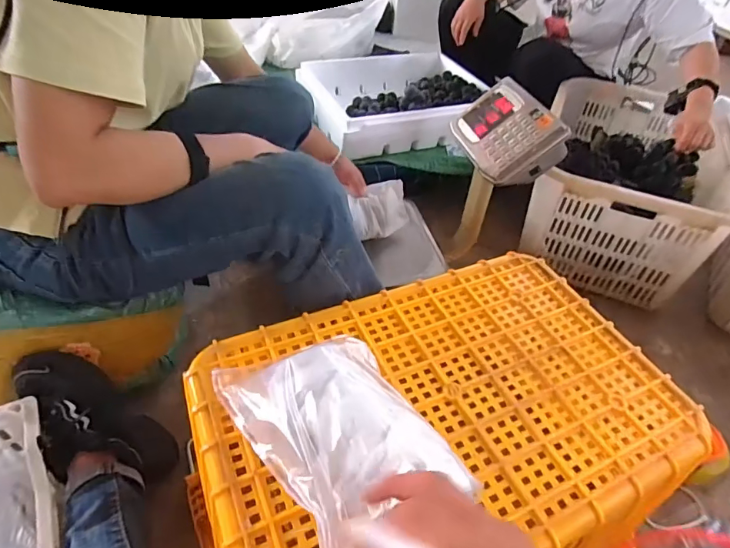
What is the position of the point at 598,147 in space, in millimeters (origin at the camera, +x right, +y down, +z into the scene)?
(625, -338, 1184)

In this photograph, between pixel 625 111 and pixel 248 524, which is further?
pixel 625 111

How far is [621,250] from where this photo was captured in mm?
889

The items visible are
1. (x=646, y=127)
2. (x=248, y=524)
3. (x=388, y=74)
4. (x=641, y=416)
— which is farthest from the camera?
(x=388, y=74)

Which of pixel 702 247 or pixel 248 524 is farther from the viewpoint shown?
pixel 702 247

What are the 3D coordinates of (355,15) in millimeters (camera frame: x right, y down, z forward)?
(-29, -811, 1400)

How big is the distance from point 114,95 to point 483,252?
85.9cm

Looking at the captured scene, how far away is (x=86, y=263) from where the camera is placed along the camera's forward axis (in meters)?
0.563

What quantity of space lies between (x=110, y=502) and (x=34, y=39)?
0.506 meters

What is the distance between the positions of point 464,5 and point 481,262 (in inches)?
37.18

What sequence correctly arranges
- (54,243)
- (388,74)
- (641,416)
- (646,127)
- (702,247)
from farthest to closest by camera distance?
(388,74) > (646,127) > (702,247) > (54,243) > (641,416)

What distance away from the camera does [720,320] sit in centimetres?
93.5

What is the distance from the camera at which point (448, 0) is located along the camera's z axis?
1.327m

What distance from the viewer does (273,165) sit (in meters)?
0.487

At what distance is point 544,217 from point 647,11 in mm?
590

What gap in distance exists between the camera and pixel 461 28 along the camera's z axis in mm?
1220

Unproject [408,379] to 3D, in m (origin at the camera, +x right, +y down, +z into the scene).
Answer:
(0.050, 0.118, 0.498)

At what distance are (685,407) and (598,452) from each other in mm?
131

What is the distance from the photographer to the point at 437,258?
935 mm

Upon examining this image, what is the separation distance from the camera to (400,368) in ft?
1.668

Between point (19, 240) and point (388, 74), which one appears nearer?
point (19, 240)

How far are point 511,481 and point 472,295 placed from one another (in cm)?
23.9

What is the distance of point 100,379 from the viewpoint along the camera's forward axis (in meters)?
0.661
